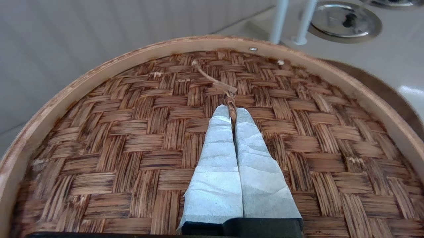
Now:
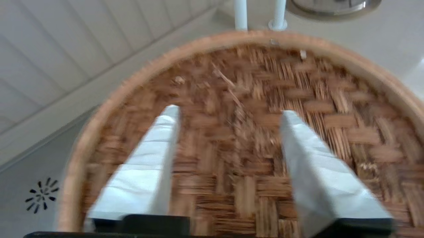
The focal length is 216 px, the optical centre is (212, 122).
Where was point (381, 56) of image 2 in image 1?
[378, 73]
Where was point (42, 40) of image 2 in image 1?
[139, 30]
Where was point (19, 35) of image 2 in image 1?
[127, 24]
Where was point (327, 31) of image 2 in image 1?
[337, 50]
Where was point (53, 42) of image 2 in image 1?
[144, 32]
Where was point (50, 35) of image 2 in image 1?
[144, 27]
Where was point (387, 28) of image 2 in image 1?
[383, 53]
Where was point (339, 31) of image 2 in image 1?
[346, 51]
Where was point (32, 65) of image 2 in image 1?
[126, 48]
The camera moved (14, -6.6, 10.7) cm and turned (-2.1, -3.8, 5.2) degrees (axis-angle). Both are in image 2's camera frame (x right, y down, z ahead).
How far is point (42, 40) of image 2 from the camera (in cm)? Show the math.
In image 1: (139, 30)
Lens distortion: small
Corrected for the turn = (139, 30) rotated by (2.1, 3.8, -5.2) degrees = (145, 29)
Disparity in x = 145 - 42 = 103 px
Pixels from centre = 145 - 212 = -67 px
Depth = (focal length × move right - pixels from centre × move ahead) / disparity = (216 × 14 - (-67) × 10.7) / 103 = (3024 - (-716.9)) / 103 = 3740.9 / 103 = 36.3 cm
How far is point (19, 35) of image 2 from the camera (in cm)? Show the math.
In image 1: (127, 24)
Lens distortion: small
Corrected for the turn = (127, 24) rotated by (2.1, 3.8, -5.2) degrees = (133, 24)
Disparity in x = 133 - 19 = 114 px
Pixels from centre = 133 - 212 = -79 px
Depth = (focal length × move right - pixels from centre × move ahead) / disparity = (216 × 14 - (-79) × 10.7) / 114 = (3024 - (-845.3)) / 114 = 3869.3 / 114 = 33.9 cm
